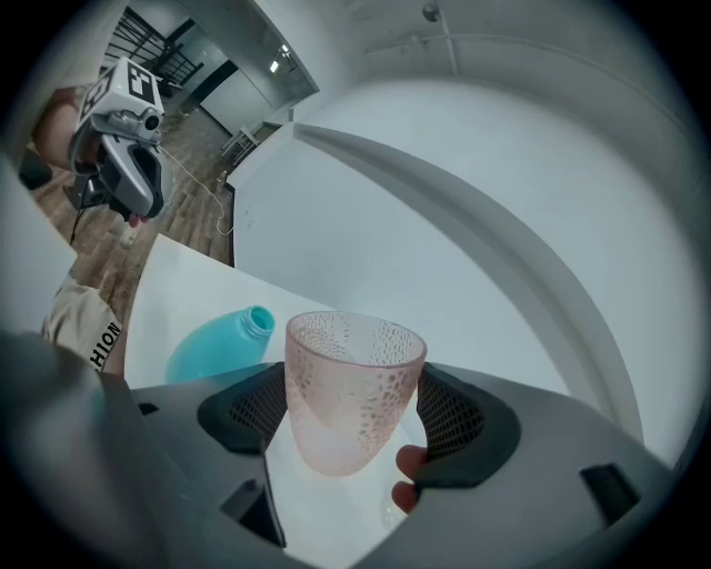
**depth of the teal narrow-necked bottle near (217, 339)
(A) 382 millimeters (B) 104 millimeters (C) 248 millimeters (D) 161 millimeters**
B

**What's the camera depth reading for pixel (334, 219)?
(A) 3399 millimeters (B) 960 millimeters (C) 1806 millimeters (D) 510 millimeters**
B

**Which is further into the scene, pixel (436, 191) or pixel (482, 211)?
(A) pixel (436, 191) (B) pixel (482, 211)**
A

**What depth would a depth sensor at the camera report for pixel (212, 348)?
(A) 146 millimeters (B) 210 millimeters (C) 71 millimeters (D) 101 millimeters**
D

**How far back from the lens is pixel (487, 266)?
(A) 332 millimeters (B) 535 millimeters (C) 206 millimeters**
B

**Now find how far the teal narrow-necked bottle near (217, 339) is from pixel (212, 348).**
8 millimeters.

**In this picture, how far from the camera is pixel (266, 182)?
(A) 2756 millimeters (B) 1697 millimeters**
B

**What is the distance between the camera and pixel (438, 153)?
(A) 610 millimeters (B) 894 millimeters (C) 1310 millimeters**
A

